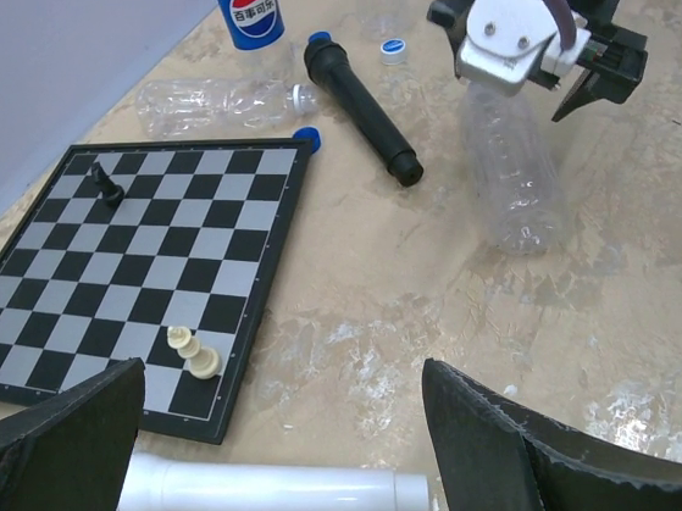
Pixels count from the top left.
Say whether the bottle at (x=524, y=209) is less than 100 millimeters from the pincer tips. No
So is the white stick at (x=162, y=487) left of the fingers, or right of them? Left
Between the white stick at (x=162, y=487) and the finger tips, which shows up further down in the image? The white stick at (x=162, y=487)
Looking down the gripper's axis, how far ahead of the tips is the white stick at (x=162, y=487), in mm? Around 32 millimeters
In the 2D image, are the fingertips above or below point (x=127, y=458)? Above
